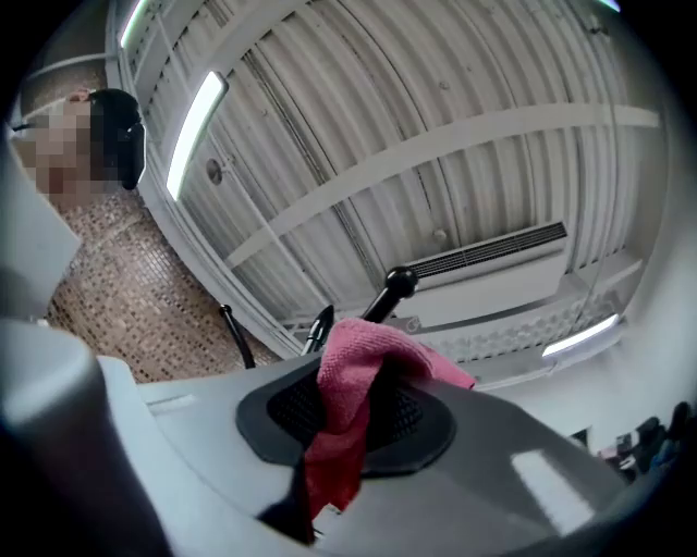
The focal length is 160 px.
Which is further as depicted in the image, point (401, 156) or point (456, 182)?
point (456, 182)

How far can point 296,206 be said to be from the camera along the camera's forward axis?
115.2 cm

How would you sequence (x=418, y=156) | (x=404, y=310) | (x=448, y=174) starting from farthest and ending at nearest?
(x=404, y=310) → (x=448, y=174) → (x=418, y=156)

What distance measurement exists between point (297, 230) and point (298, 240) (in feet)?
0.413

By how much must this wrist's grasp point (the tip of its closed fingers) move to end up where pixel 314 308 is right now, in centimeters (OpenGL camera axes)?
(-50.6, -43.7, -220.7)

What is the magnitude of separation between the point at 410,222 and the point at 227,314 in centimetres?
133.0

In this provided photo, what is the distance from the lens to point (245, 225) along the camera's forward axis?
5.683ft

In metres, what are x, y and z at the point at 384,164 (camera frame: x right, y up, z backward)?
(0.206, 0.643, -0.846)

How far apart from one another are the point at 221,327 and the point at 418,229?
8.699 ft

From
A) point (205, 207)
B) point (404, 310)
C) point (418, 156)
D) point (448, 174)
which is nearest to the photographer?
point (418, 156)

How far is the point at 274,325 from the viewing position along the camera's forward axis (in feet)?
7.155

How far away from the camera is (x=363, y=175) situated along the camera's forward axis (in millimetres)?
917

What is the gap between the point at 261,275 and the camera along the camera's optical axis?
2.204 metres

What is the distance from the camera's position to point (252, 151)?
1.177 m

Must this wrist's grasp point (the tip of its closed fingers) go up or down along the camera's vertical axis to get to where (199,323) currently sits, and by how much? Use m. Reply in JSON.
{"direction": "down", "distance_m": 0.581}

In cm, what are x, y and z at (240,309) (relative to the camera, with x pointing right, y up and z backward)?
(-160.1, -51.2, -211.5)

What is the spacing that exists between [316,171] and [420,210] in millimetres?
889

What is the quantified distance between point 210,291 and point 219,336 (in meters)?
0.631

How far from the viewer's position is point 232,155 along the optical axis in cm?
122.3

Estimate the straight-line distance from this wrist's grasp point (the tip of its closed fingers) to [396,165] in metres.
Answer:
1.035

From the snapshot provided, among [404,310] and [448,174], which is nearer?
[448,174]

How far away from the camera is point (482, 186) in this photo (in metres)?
0.915

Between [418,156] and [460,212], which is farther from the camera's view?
[460,212]

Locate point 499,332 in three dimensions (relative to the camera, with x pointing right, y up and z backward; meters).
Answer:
(2.051, -0.794, -1.721)

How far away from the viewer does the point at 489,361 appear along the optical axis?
6.716 feet

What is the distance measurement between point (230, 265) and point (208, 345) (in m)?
1.092

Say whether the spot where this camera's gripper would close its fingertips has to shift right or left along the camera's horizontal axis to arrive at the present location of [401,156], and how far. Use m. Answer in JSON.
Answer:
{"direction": "right", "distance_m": 0.300}
